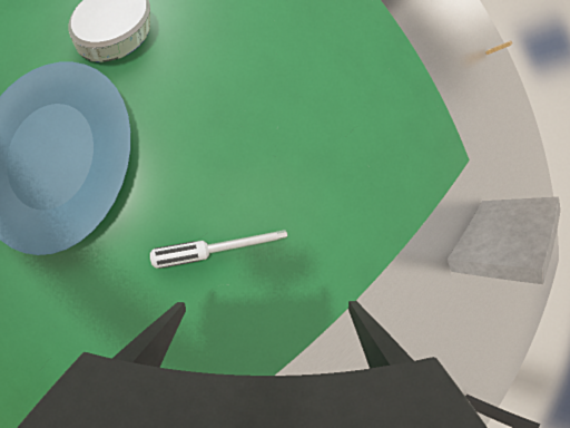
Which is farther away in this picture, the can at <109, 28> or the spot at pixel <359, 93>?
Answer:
the spot at pixel <359, 93>
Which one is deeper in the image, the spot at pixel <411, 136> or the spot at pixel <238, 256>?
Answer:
the spot at pixel <411, 136>
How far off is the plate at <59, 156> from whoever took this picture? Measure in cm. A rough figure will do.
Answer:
18 cm
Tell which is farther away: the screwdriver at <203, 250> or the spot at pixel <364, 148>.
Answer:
the spot at pixel <364, 148>
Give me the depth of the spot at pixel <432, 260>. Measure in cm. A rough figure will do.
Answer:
139 cm
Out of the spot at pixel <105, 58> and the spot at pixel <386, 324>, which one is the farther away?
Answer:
the spot at pixel <386, 324>
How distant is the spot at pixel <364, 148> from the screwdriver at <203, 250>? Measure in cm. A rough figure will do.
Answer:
22 cm
